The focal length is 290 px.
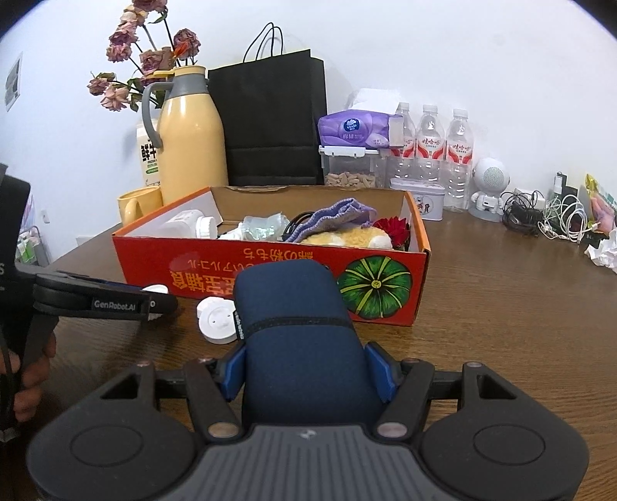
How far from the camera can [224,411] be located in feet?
0.21

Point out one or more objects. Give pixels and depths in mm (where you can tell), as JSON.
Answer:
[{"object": "red flower", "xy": [393, 227]}, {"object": "box", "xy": [263, 253], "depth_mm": 231}, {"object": "navy case", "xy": [301, 335], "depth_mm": 126}]

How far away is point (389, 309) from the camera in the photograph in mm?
231

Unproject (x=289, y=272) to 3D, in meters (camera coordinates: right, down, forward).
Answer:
(-0.011, -0.003, 0.161)

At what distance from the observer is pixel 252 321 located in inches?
5.28

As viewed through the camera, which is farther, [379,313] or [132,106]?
[132,106]

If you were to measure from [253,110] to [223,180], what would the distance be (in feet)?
0.54

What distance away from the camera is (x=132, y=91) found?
1.680ft

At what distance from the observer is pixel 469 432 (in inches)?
1.96

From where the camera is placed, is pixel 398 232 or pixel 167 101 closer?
pixel 398 232

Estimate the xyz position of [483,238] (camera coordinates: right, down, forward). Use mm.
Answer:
(300, -69, 426)

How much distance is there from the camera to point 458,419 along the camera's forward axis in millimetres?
55

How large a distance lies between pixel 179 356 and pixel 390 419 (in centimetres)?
19.7

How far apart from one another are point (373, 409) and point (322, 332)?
42 mm

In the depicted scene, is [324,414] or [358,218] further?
[358,218]

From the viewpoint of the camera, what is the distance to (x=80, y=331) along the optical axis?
23.2 cm

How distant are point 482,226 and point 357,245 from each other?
372mm

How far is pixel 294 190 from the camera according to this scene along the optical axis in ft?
1.42
